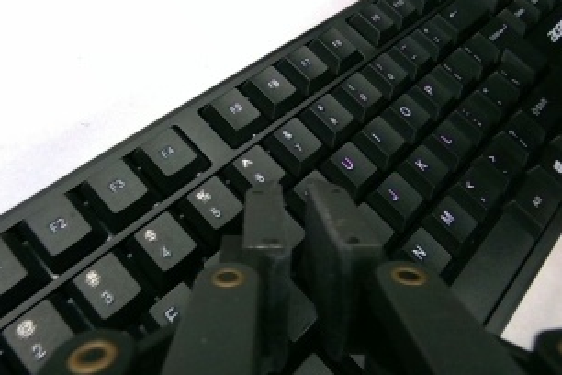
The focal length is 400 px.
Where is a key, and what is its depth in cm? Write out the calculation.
Position in the image: (169, 162)
Endpoints: (151, 139), (187, 181)
Size in the image = sqrt((187 - 151)**2 + (181 - 139)**2) = 55 px
Actual size ~ 1.7 cm
Distance = focal length * actual size / size in the image = 400 * 1.7 / 55 = 12.4 cm
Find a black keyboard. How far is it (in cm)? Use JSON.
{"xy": [439, 102], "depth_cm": 16.2}
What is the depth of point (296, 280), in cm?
10.1
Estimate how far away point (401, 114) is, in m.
0.155
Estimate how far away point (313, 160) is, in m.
0.139
